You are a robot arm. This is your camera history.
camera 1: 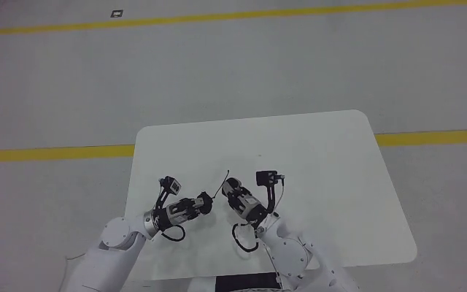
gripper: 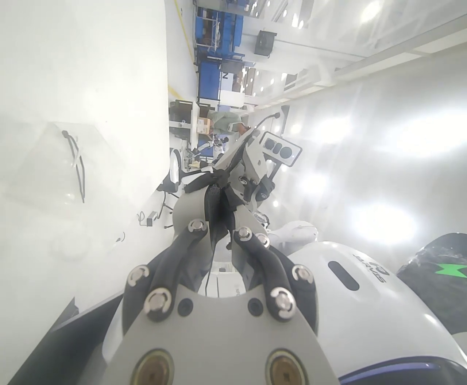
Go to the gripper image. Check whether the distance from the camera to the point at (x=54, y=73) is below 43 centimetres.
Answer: Yep.
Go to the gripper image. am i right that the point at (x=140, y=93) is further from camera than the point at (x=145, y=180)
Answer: Nope.
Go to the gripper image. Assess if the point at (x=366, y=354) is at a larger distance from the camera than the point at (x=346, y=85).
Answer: Nope.
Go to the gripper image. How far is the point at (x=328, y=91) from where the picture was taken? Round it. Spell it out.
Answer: Four hundred seventy-seven centimetres.
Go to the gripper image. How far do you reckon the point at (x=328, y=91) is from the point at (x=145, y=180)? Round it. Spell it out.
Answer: Six hundred twelve centimetres.
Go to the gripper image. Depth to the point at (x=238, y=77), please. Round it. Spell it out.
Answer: Five hundred fifty centimetres.
